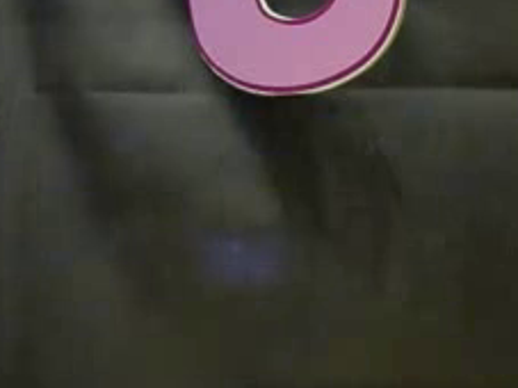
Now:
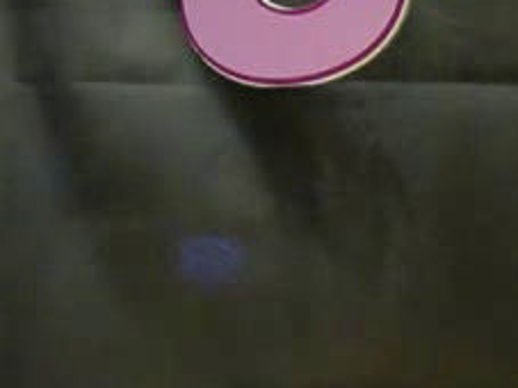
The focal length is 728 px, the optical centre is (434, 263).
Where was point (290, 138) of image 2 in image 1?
[295, 144]
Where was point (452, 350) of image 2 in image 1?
[454, 350]
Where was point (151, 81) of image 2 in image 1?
[162, 90]
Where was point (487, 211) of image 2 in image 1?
[486, 213]
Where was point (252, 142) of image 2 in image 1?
[259, 149]
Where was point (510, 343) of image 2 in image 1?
[510, 343]
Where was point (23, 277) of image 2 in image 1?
[41, 280]
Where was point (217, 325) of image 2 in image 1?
[226, 326]
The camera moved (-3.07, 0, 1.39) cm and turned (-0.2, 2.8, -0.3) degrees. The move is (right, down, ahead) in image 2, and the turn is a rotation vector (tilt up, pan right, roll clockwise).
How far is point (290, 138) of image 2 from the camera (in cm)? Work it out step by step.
Match in image 1: (295, 144)
Lens distortion: too large to triangulate
Depth: about 61.2 cm
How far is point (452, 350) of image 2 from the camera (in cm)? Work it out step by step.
Match in image 1: (454, 350)
Lens distortion: too large to triangulate
Depth: about 63.4 cm
